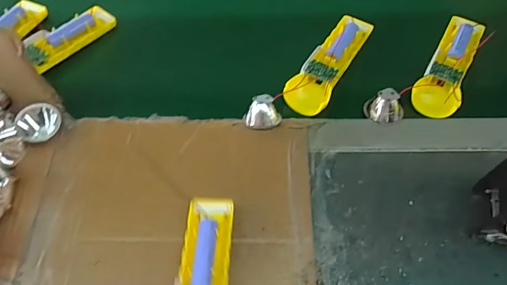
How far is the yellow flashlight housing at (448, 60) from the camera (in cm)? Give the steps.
Edge pixels: (462, 17), (429, 117)
Real size ~ 12.5 cm
Size in the image = sqrt((462 - 429)**2 + (117 - 17)**2) = 105 px
Focal length ~ 400 px
Depth = focal length * real size / size in the image = 400 * 12.5 / 105 = 47.6 cm
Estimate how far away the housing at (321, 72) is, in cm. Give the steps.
Edge pixels: (353, 17), (295, 112)
Real size ~ 13.3 cm
Size in the image = sqrt((353 - 295)**2 + (112 - 17)**2) = 111 px
Depth = focal length * real size / size in the image = 400 * 13.3 / 111 = 47.9 cm
